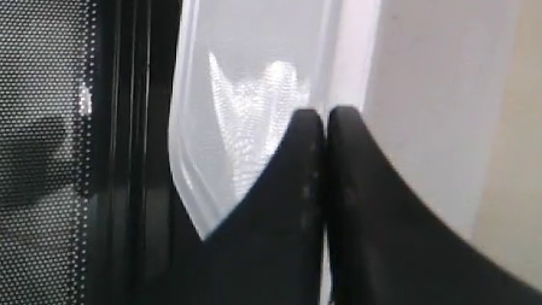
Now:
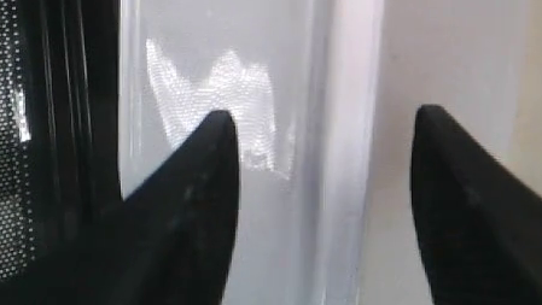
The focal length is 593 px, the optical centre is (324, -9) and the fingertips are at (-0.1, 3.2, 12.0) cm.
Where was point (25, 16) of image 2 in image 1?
[103, 9]
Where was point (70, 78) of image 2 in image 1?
[134, 71]
